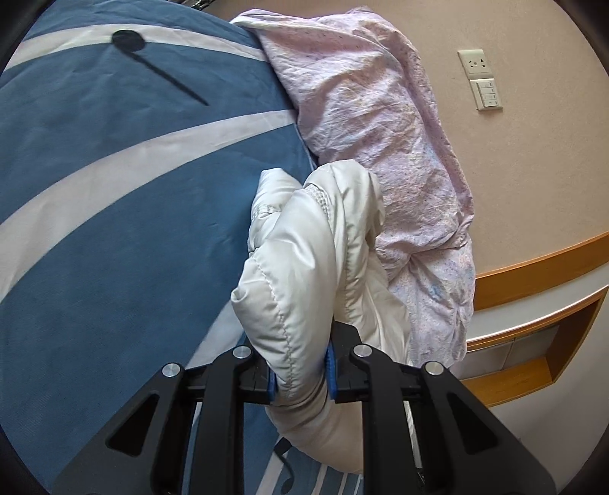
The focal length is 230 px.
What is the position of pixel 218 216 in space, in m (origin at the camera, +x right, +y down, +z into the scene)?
(-0.067, -0.024, 0.176)

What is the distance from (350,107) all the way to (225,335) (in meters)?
0.37

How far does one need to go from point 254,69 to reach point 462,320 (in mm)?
809

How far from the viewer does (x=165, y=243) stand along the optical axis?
0.13 m

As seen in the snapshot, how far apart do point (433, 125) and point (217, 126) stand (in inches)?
17.18

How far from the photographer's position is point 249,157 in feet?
0.75

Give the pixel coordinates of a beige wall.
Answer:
[533, 171]

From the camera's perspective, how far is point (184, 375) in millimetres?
64

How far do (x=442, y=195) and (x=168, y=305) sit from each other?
53.0cm

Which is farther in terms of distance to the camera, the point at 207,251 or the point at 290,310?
the point at 207,251

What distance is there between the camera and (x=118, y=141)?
9.9 centimetres

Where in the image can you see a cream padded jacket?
(312, 266)

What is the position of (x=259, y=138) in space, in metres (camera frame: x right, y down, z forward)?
(-0.052, -0.129, 0.254)

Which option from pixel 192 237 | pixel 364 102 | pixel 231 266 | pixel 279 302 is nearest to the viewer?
pixel 279 302

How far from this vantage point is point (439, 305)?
0.57 meters

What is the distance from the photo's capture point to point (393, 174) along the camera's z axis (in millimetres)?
398

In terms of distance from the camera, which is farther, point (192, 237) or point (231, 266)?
point (231, 266)

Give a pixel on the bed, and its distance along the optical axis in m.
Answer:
(113, 213), 0.097 m

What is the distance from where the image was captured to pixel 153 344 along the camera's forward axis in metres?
0.10

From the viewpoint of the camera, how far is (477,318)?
2.297ft

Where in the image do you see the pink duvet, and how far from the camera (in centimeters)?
(380, 126), 36.2 centimeters
